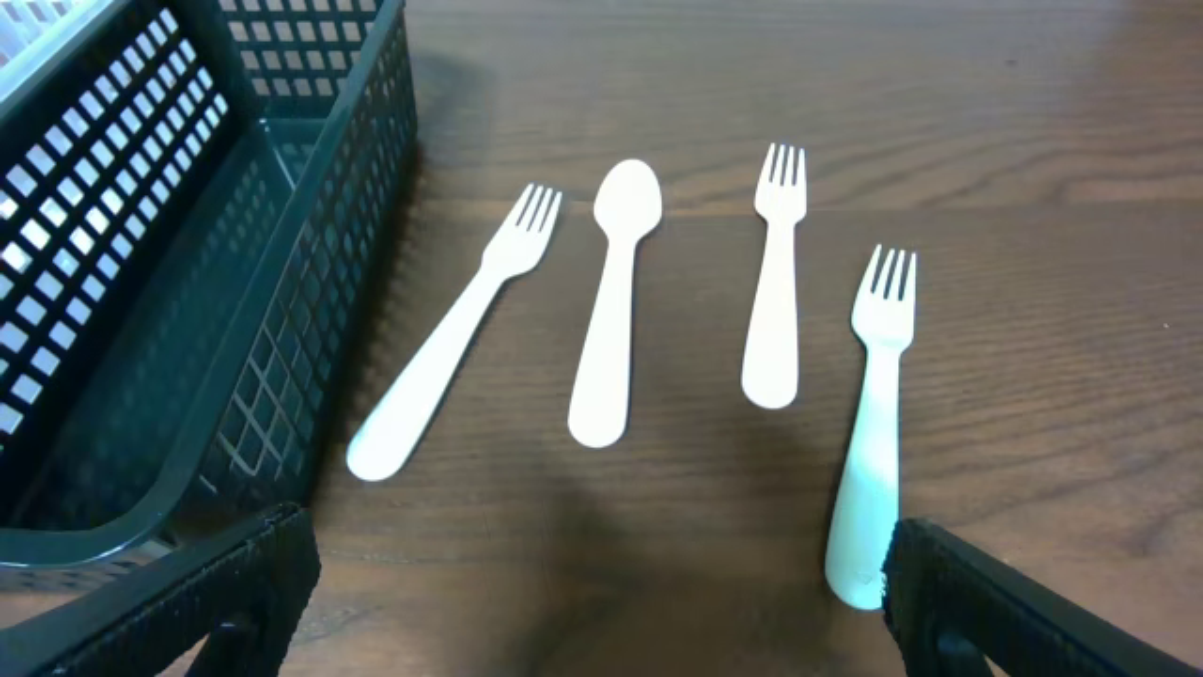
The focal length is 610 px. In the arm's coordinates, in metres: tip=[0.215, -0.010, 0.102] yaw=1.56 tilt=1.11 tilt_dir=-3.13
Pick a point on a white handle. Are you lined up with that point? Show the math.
White handle: at (867, 499)
Where the gripper would land if lowered straight down: below the image
Error right in the image ≈ 0.093 m
Error up in the image ≈ 0.060 m
Image right, in the arm's axes = (cos(yaw), sin(yaw)) = (cos(1.56), sin(1.56)) = (0.011, 1.000)
Image up, in the arm's axes = (-sin(yaw), cos(yaw)) = (-1.000, 0.011)
Move = error right · image right + error up · image up = 0.093 · (0.011, 1.000) + 0.060 · (-1.000, 0.011) = (-0.059, 0.094) m
New position = tip + move = (0.215, -0.010) + (-0.059, 0.094) = (0.156, 0.084) m
Length of the move = √((-0.059)² + 0.094²) = 0.111 m
Lined up (within 0.02 m)? 0.111 ≥ 0.02, so no
